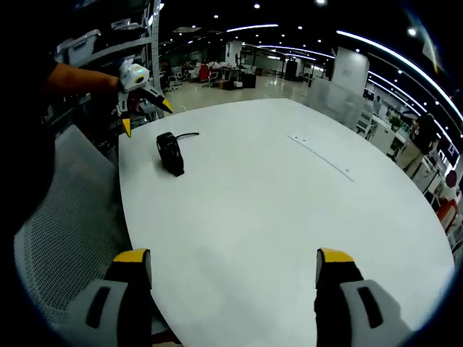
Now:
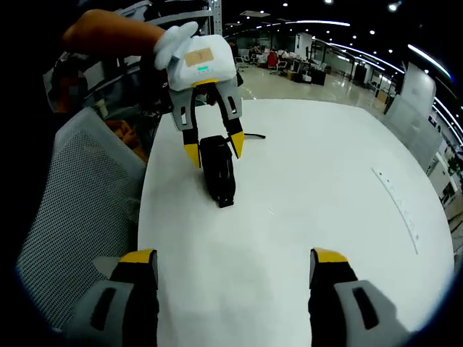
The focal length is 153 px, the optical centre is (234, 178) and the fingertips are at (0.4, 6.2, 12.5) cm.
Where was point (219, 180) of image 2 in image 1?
[171, 156]
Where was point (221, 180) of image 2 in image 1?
[173, 156]
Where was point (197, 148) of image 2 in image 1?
[156, 143]
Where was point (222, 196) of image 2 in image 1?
[176, 168]
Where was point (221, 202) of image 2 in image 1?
[175, 173]
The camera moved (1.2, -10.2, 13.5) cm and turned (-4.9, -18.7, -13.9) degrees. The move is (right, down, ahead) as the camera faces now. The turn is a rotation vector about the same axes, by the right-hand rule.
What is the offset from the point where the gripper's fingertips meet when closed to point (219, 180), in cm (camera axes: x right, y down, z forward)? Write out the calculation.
In image 1: (171, 156)
Lens distortion: small
With the camera's turn undone = (171, 156) rotated by (4.9, 18.7, 13.9) degrees = (231, 136)
Parallax in y = 136 - 180 = -44 px
Pixels from centre = 136 - 178 = -42 px
Depth = (focal length · move down - pixels from centre · move ahead) / parallax = (153 · (-10.2) - (-42) · 13.5) / (-44) = (-1560.6 - (-567)) / (-44) = -993.6 / (-44) = 22.6 cm
Right of the camera = (x - centre x) · depth / focal length = (219 - 234) · 22.6 / 153 = -2.2 cm
Down from the camera = (y - centre y) · depth / focal length = (180 - 178) · 22.6 / 153 = 0.3 cm
From the fingertips = (right, down, depth) - fingertips = (-2.2, 0.3, 22.6) - (0.4, 6.2, 12.5) = (-2.6, -5.9, 10.1) cm
Between the fingers? no
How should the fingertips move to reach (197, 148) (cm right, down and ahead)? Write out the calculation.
In image 1: (156, 143)
Lens distortion: too large to triangulate
Depth ≈ 21.5 cm
Right of the camera ≈ -5.4 cm
Down from the camera ≈ -4.3 cm
From the fingertips = (right, down, depth) - fingertips = (-5.4, -4.3, 21.5) - (0.4, 6.2, 12.5) = (-5.8, -10.5, 9.0) cm
Between the fingers? no
